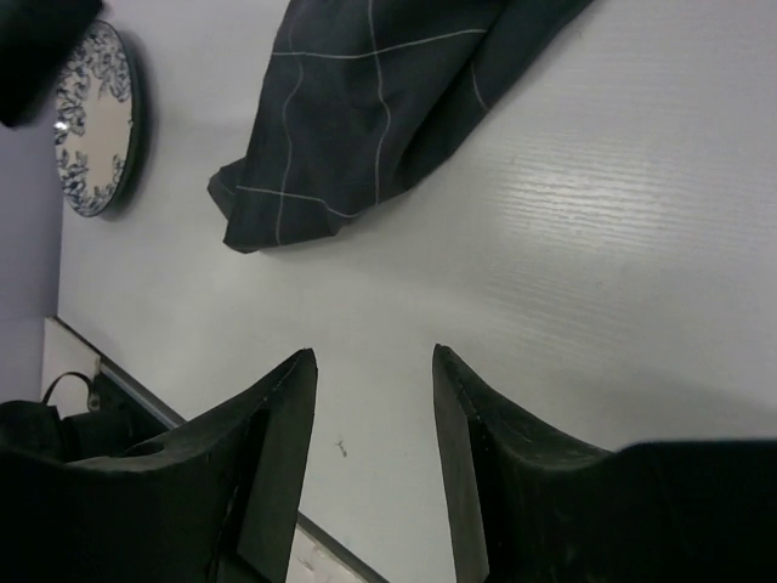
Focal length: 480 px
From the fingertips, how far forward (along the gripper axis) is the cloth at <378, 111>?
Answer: About 7 inches.
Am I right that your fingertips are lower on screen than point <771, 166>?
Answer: Yes.
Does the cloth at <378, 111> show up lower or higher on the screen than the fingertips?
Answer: Higher.
